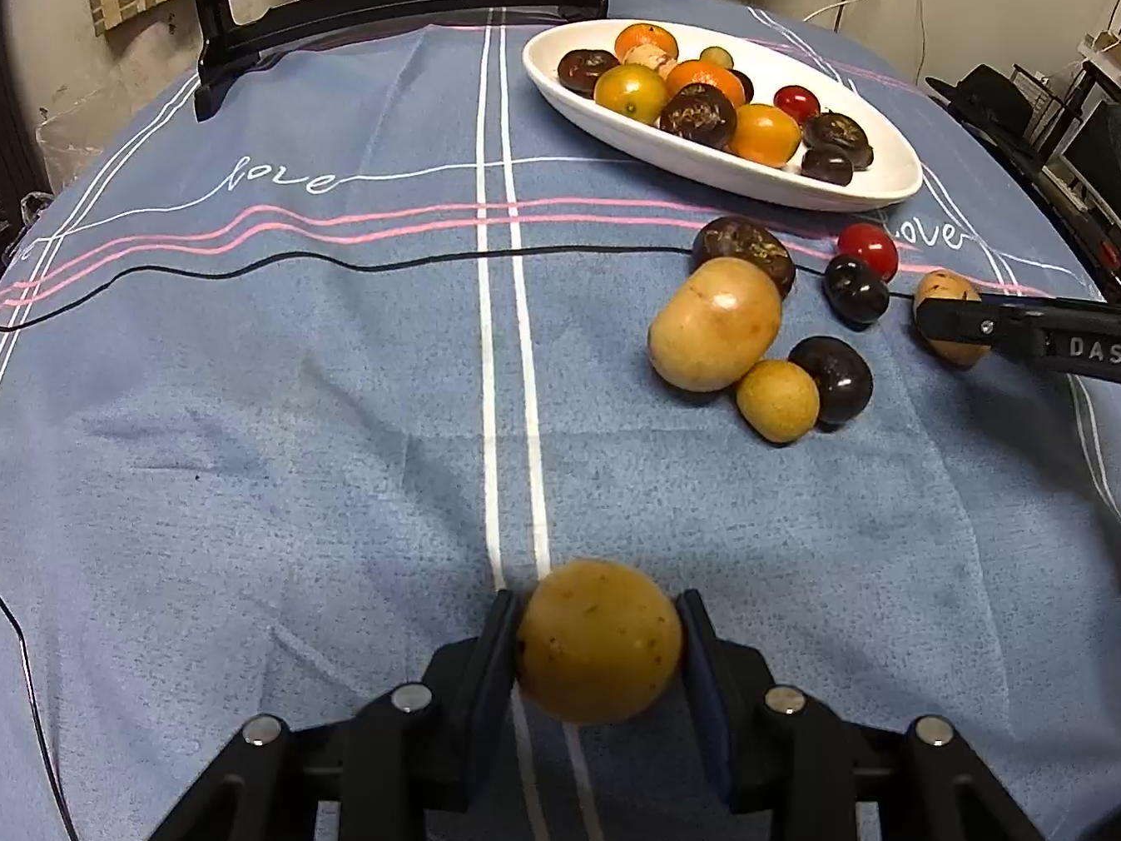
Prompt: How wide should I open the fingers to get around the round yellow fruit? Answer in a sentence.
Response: The physical width of the round yellow fruit comes out to 3.4 centimetres.

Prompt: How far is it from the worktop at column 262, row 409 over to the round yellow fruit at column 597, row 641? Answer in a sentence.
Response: A straight line from the worktop to the round yellow fruit would be 12.5 centimetres long.

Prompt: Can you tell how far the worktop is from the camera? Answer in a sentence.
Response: The depth at the worktop is 13.7 centimetres.

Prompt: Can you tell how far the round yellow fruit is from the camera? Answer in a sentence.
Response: The range from the camera to the round yellow fruit is 9.6 centimetres.

